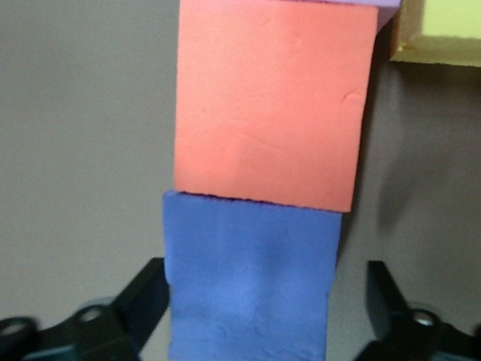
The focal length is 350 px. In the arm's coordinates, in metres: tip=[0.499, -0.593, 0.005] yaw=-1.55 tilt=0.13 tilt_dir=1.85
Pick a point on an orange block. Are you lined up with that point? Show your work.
Orange block: pixel (274, 70)
Going straight down, the gripper lands at: (268, 280)
Offset right in the image ≈ 0.013 m
Offset up in the image ≈ 0.092 m
Image right, in the arm's axes = (cos(yaw), sin(yaw)) = (cos(-1.55), sin(-1.55)) = (0.021, -1.000)
Image up, in the arm's axes = (-sin(yaw), cos(yaw)) = (1.000, 0.021)
Move = offset right × image right + offset up × image up = 0.013 × (0.021, -1.000) + 0.092 × (1.000, 0.021) = (0.092, -0.011) m
New position = tip + move = (0.499, -0.593) + (0.092, -0.011) = (0.591, -0.604) m
Length of the move = √(0.092² + (-0.011)²) = 0.093 m
Lined up (within 0.02 m)? 0.093 ≥ 0.02, so no
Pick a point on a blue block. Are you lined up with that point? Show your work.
Blue block: pixel (250, 266)
Going straight down, the gripper lands at: (268, 280)
Offset right in the image ≈ 0.004 m
Offset up in the image ≈ 0.029 m
Image right, in the arm's axes = (cos(yaw), sin(yaw)) = (cos(-1.55), sin(-1.55)) = (0.021, -1.000)
Image up, in the arm's axes = (-sin(yaw), cos(yaw)) = (1.000, 0.021)
Move = offset right × image right + offset up × image up = 0.004 × (0.021, -1.000) + 0.029 × (1.000, 0.021) = (0.029, -0.003) m
New position = tip + move = (0.499, -0.593) + (0.029, -0.003) = (0.528, -0.596) m
Length of the move = √(0.029² + (-0.003)²) = 0.029 m
Lined up (within 0.02 m)? 0.029 ≥ 0.02, so no
